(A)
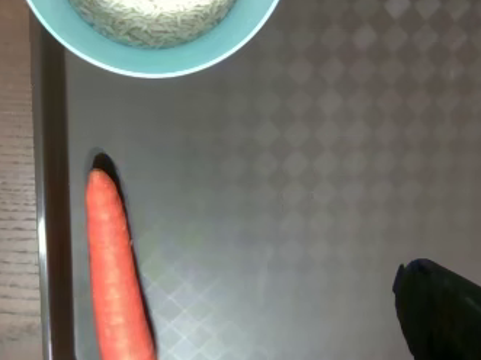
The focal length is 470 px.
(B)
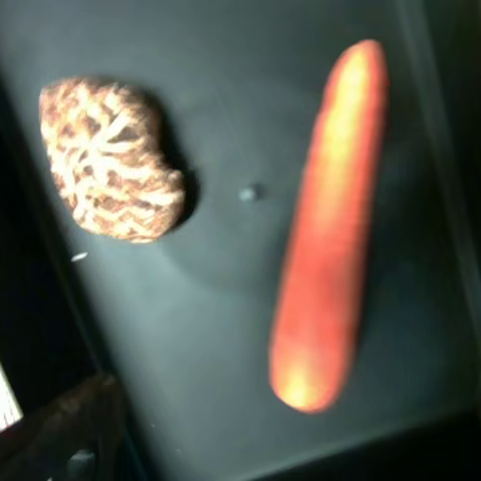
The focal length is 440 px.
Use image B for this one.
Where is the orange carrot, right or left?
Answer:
right
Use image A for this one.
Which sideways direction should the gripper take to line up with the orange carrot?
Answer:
left
